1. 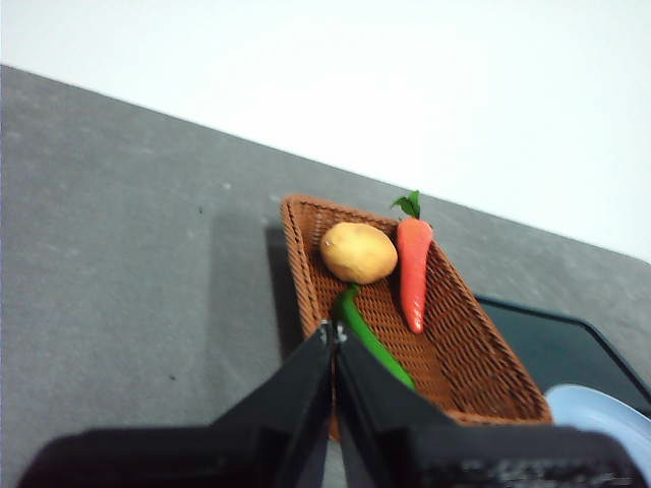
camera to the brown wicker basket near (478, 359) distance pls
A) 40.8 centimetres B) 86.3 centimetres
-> A
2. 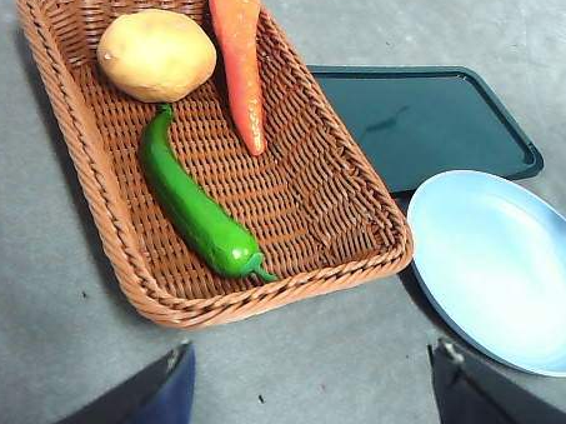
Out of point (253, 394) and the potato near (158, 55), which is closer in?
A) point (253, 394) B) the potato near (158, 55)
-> A
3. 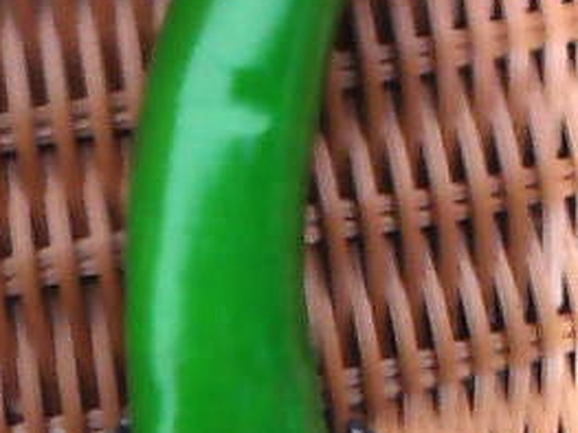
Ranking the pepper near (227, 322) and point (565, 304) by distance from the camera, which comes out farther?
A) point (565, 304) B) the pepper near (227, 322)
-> A
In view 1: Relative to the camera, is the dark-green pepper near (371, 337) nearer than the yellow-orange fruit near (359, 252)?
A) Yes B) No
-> A
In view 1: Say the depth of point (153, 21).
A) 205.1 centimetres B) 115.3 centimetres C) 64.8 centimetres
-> C
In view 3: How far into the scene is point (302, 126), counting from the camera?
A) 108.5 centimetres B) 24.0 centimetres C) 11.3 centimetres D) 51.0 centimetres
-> C
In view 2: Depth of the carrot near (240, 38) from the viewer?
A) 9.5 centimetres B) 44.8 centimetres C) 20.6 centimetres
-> B
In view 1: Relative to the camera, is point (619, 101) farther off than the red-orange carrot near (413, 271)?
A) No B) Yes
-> B
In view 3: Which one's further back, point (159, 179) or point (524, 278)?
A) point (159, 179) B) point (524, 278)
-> B
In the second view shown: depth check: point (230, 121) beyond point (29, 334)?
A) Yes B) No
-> A
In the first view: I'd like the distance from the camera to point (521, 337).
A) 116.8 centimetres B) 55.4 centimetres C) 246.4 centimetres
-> B
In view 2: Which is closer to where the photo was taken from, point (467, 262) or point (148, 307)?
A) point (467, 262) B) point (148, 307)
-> B
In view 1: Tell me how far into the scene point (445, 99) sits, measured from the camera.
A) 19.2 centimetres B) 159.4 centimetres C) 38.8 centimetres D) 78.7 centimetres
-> D
